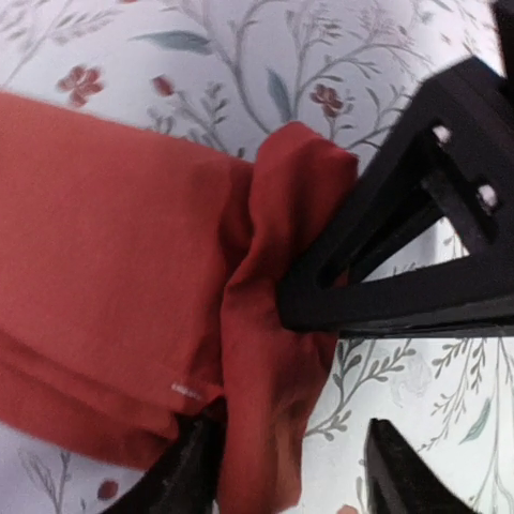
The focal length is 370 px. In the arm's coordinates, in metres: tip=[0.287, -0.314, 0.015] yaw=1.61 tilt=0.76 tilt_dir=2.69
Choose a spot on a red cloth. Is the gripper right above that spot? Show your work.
Red cloth: at (119, 254)
Going straight down, the gripper lands at: (288, 434)
Gap right in the image ≈ -0.047 m
Gap up in the image ≈ 0.049 m
Image right, in the arm's axes = (cos(yaw), sin(yaw)) = (cos(1.61), sin(1.61)) = (-0.039, 0.999)
Image up, in the arm's axes = (-sin(yaw), cos(yaw)) = (-0.999, -0.039)
Move = gap right × image right + gap up × image up = -0.047 × (-0.039, 0.999) + 0.049 × (-0.999, -0.039) = (-0.047, -0.049) m
Goal = tip + move = (0.287, -0.314) + (-0.047, -0.049) = (0.240, -0.363) m
Distance to move = √((-0.047)² + (-0.049)²) = 0.068 m
Lined up (within 0.02 m)? 0.068 ≥ 0.02, so no
